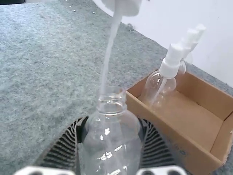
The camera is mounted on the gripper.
Query: the spot at pixel <20, 137> further than 39 centimeters from cam
[A] Yes
[B] No
Result: B
Query: Need the farther of the spot at pixel <56, 91> and the spot at pixel <84, 20> from the camera.
[A] the spot at pixel <56, 91>
[B] the spot at pixel <84, 20>
Result: B
Query: How far off is the spot at pixel <186, 77> from whoever took this picture?
[A] 15.9 centimeters
[B] 33.0 centimeters
[C] 22.9 centimeters
Result: B
Query: I want to know how far the spot at pixel <58, 55> is from the camera.
[A] 9.6 centimeters
[B] 18.9 centimeters
[C] 37.1 centimeters
[D] 73.1 centimeters
Result: C
Query: Report the depth value at the spot at pixel <76, 90>.
[A] 30.6 centimeters
[B] 18.2 centimeters
[C] 10.9 centimeters
Result: A
